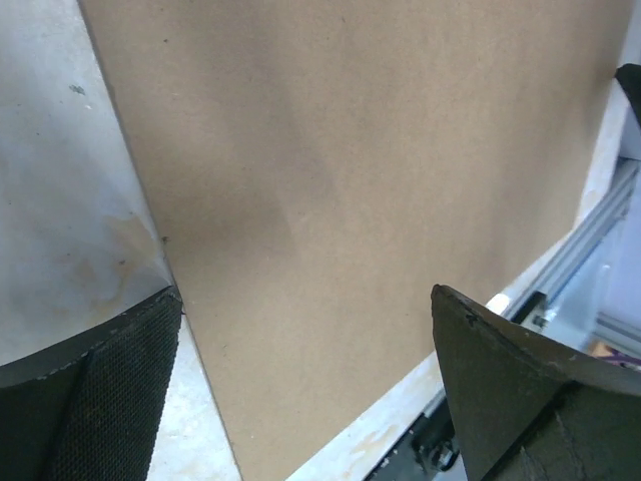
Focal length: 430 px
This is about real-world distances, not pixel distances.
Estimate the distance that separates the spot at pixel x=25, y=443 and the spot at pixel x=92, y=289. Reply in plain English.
About 7.1 cm, straight-line.
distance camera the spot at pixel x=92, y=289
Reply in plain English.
Roughly 12.9 cm from the viewpoint.
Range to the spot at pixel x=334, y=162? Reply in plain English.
About 17.7 cm.
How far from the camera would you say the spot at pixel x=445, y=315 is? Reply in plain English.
The spot at pixel x=445, y=315 sits about 13.2 cm away.
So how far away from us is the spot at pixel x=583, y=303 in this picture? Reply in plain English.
Its depth is about 57.5 cm.
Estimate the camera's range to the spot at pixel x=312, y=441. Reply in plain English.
Maybe 25.3 cm.
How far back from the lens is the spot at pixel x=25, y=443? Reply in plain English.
6.4 cm, roughly.
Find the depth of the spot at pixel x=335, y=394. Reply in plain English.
I'd estimate 24.9 cm.
